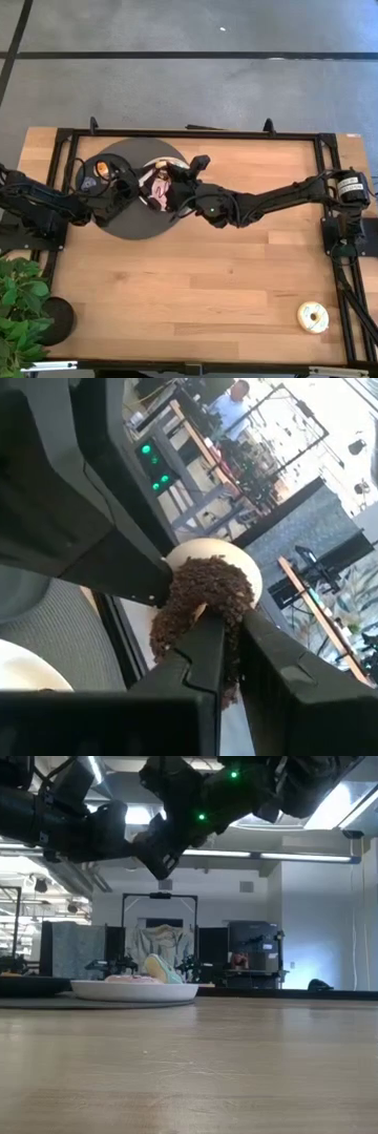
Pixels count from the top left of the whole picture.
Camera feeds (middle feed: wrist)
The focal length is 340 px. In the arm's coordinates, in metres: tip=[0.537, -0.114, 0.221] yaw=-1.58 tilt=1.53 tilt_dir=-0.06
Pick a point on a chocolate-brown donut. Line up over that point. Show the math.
Chocolate-brown donut: at (205, 601)
Going straight down, the gripper lands at: (224, 624)
Gap right in the image ≈ -0.010 m
Gap up in the image ≈ 0.001 m
Image right, in the arm's axes = (cos(yaw), sin(yaw)) = (cos(-1.58), sin(-1.58)) = (-0.009, -1.000)
Image up, in the arm's axes = (-sin(yaw), cos(yaw)) = (1.000, -0.009)
Move = gap right × image right + gap up × image up = -0.010 × (-0.009, -1.000) + 0.001 × (1.000, -0.009) = (0.001, 0.010) m
Goal = tip + move = (0.537, -0.114) + (0.001, 0.010) = (0.538, -0.104) m
Length of the move = √(0.001² + 0.010²) = 0.010 m
Lined up before moving (within 0.02 m)? 0.010 < 0.02, so yes
